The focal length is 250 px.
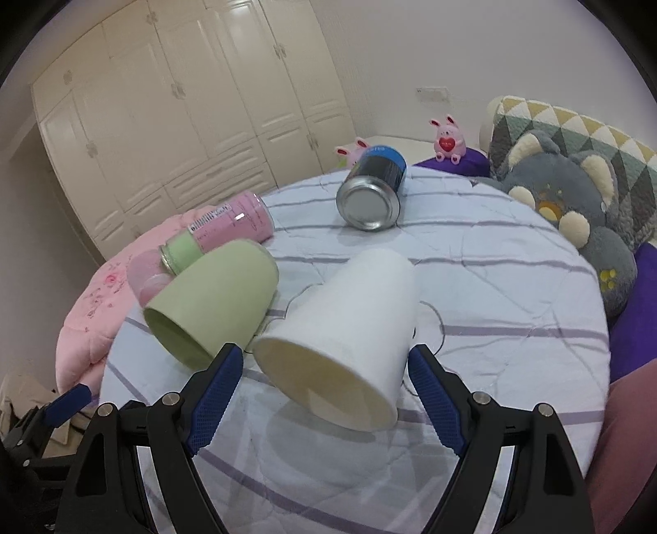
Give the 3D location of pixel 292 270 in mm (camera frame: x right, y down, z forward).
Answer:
(-30, -11, 244)

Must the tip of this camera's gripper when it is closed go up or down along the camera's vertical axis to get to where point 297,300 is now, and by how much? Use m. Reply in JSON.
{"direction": "up", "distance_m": 0.021}

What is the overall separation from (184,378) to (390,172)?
0.896ft

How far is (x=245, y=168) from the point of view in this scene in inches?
67.60

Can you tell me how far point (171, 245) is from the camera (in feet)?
0.807

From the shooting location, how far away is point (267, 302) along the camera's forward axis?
0.198m

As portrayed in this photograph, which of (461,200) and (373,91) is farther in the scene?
(373,91)

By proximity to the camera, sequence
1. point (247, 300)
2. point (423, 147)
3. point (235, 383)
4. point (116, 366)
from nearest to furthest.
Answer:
point (235, 383)
point (247, 300)
point (116, 366)
point (423, 147)

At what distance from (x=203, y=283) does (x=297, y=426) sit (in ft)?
0.357

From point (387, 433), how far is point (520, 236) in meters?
0.202

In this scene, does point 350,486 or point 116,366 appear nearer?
point 350,486

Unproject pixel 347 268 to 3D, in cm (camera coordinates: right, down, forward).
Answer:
(1.3, -0.8, 13.9)

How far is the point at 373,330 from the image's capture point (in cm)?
10.1

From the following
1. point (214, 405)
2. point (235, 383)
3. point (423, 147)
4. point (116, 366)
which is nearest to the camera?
point (214, 405)

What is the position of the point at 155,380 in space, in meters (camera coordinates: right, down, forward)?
(-0.156, 0.091, 0.183)

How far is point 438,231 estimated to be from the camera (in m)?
0.222

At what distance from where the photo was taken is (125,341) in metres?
0.244

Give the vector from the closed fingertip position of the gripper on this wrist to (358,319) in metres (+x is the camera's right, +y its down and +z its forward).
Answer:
(0.013, -0.021, -0.026)

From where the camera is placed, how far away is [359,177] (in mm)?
223

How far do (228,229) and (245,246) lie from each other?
0.084 m

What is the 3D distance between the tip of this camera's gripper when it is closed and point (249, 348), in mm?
82

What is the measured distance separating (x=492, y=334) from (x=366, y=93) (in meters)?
1.899

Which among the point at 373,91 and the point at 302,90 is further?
the point at 302,90

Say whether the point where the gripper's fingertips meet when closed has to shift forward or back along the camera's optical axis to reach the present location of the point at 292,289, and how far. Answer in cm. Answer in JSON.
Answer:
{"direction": "forward", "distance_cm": 9.4}

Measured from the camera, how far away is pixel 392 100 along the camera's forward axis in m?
1.260

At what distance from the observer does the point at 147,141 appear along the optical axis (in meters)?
1.277

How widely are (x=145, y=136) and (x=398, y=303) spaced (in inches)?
79.77
